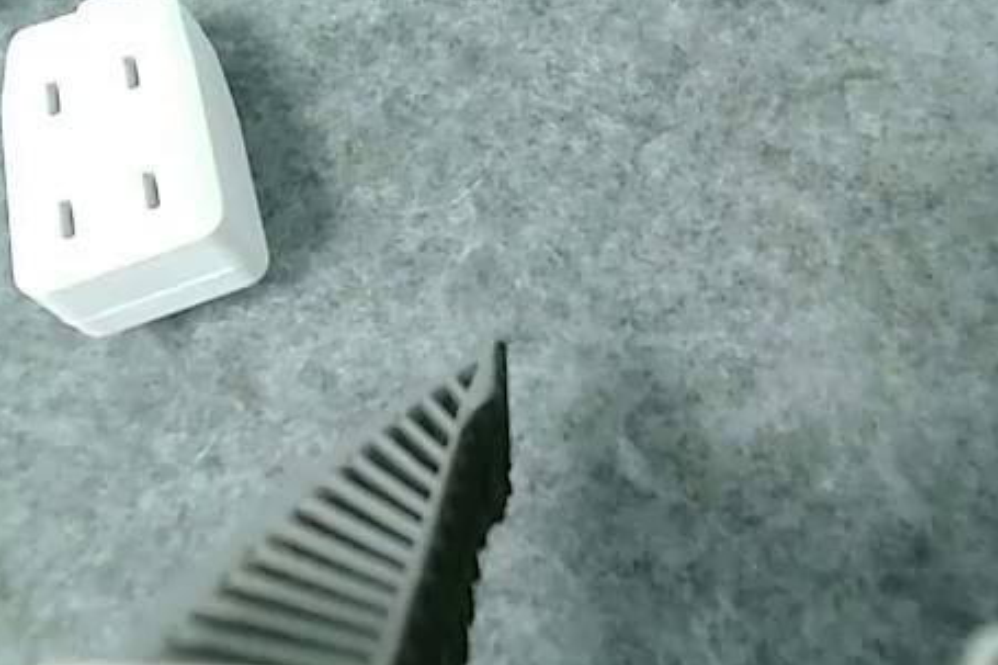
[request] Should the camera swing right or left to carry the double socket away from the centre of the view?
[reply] Right
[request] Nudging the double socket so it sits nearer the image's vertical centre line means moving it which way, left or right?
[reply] Right
